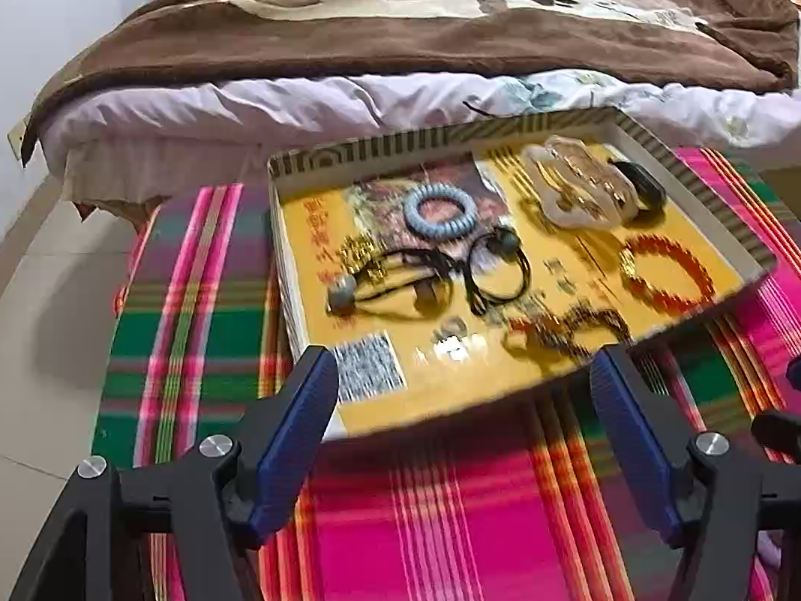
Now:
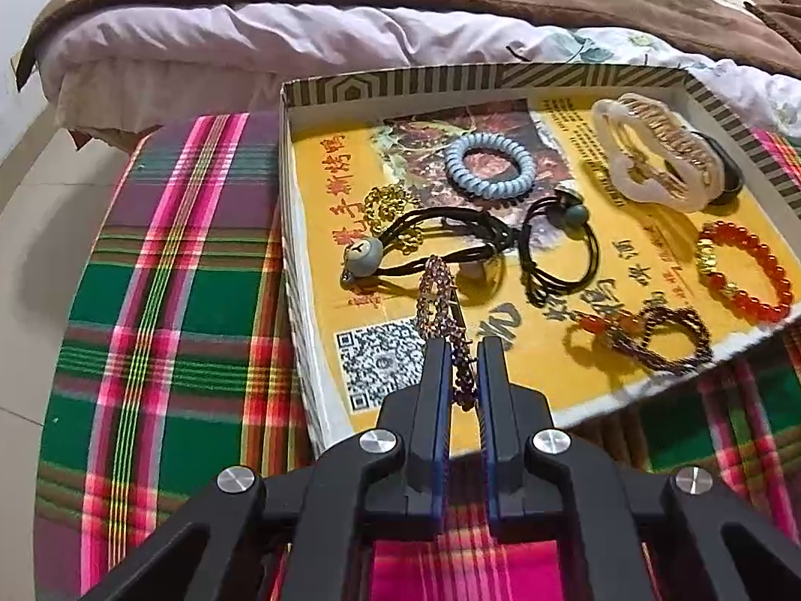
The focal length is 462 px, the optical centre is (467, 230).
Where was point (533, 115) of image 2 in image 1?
[478, 164]
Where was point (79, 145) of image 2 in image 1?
[84, 215]
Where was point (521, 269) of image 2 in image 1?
[466, 290]
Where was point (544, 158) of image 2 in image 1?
[485, 200]
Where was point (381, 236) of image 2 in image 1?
[354, 274]
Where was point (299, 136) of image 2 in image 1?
[286, 201]
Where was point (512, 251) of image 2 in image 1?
[458, 277]
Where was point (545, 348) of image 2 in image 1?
[487, 348]
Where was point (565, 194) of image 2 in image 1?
[500, 229]
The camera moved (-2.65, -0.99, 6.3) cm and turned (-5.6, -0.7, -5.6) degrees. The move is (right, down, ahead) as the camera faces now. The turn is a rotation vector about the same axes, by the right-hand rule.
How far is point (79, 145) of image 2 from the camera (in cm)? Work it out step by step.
Same point in image 1: (84, 215)
Lens distortion: too large to triangulate
Estimated depth ≈ 59.7 cm
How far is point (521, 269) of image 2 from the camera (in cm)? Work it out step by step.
Same point in image 1: (466, 290)
Lens distortion: small
Without the rotation = (466, 290) rotated by (5.6, 0.7, 5.6) degrees = (468, 244)
Shift in x = 468 − 521 = -53 px
Pixels from centre = 468 − 467 = 1 px
Depth = (focal length × move right − pixels from centre × move ahead) ÷ shift = (462 × (-2.65) − 1 × 6.3) ÷ (-53) = (-1224.3 − 6.3) ÷ (-53) = -1230.6 ÷ (-53) = 23.2 cm
